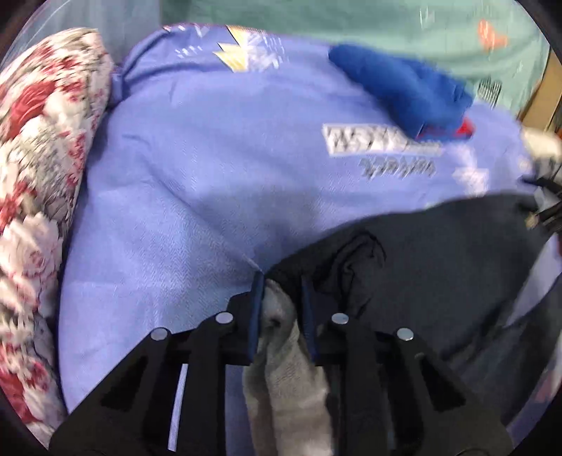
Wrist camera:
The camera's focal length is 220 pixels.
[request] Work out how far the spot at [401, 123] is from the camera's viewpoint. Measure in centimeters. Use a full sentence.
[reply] The spot at [401, 123] sits 21.3 cm from the camera.
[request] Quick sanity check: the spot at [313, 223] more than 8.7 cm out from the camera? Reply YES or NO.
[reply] YES.
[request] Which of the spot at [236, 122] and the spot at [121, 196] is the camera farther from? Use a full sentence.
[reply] In terms of distance to the camera, between the spot at [236, 122] and the spot at [121, 196] the larger belongs to the spot at [236, 122].
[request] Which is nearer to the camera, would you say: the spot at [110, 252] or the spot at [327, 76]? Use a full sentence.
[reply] Between the spot at [110, 252] and the spot at [327, 76], the one closer to the camera is the spot at [110, 252].
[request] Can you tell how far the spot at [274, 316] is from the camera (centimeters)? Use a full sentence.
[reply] The z-distance from the camera to the spot at [274, 316] is 10.7 cm.
